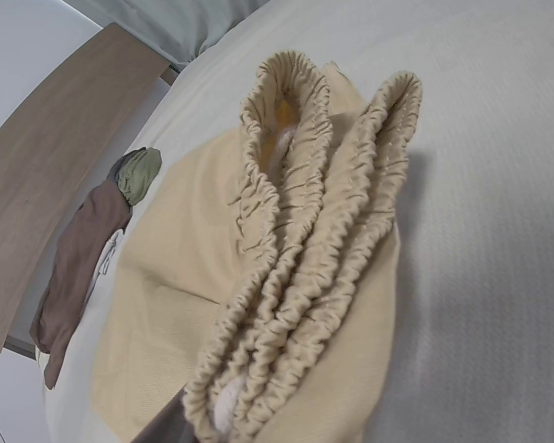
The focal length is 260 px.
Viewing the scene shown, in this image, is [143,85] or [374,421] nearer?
[374,421]

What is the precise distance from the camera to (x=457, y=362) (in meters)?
0.07

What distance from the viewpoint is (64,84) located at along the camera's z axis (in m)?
0.79

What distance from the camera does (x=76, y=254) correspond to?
0.39 m

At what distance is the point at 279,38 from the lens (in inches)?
15.11

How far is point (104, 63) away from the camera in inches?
36.52

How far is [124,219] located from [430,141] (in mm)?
448

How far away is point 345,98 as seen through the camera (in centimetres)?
15.9

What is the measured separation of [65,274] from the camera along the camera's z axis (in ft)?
1.24

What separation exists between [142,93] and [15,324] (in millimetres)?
1102

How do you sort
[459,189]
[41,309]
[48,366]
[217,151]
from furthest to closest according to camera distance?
[41,309] > [48,366] > [217,151] > [459,189]

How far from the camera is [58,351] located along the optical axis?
1.026ft

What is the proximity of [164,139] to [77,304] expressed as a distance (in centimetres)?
38.2

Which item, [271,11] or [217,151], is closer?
[217,151]

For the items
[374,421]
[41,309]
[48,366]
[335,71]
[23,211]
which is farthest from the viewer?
[23,211]

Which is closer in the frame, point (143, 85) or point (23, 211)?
point (23, 211)

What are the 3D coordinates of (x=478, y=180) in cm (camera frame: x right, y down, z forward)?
(8.3, -1.8, 9.3)

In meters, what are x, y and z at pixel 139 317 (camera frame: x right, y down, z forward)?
(-0.089, 0.062, 0.146)

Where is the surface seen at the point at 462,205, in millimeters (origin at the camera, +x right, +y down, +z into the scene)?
(75, -8, 94)

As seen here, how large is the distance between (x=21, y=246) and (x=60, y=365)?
598 millimetres

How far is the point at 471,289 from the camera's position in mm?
77

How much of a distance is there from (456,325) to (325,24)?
36.0cm

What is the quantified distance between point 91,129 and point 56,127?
0.467 ft
